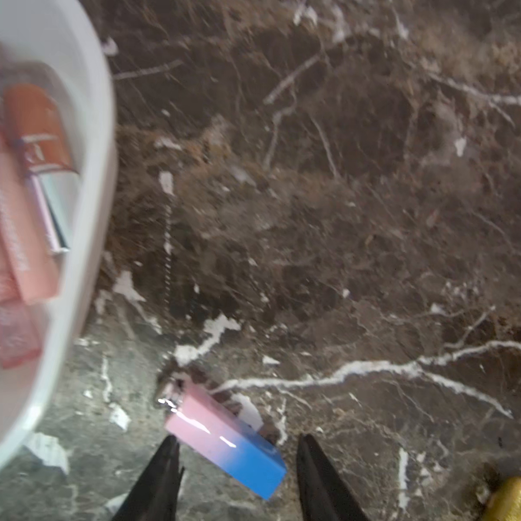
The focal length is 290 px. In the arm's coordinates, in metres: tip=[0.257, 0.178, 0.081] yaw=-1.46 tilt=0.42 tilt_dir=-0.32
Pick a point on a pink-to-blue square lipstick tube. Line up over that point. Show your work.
Pink-to-blue square lipstick tube: at (202, 424)
Going straight down, the gripper lands at: (214, 344)
Error right in the picture: about -0.009 m
Error up in the picture: about -0.031 m
Picture right, in the arm's axes = (cos(yaw), sin(yaw)) = (cos(-1.46), sin(-1.46)) = (0.111, -0.994)
Picture up, in the arm's axes = (-sin(yaw), cos(yaw)) = (0.994, 0.111)
Move = error right * picture right + error up * picture up = -0.009 * (0.111, -0.994) + (-0.031) * (0.994, 0.111) = (-0.032, 0.006) m
Target = tip + move = (0.257, 0.178) + (-0.032, 0.006) = (0.225, 0.184) m
Distance to move = sqrt((-0.032)^2 + 0.006^2) = 0.033 m
Lined up before moving (within 0.02 m)? 0.033 >= 0.02, so no
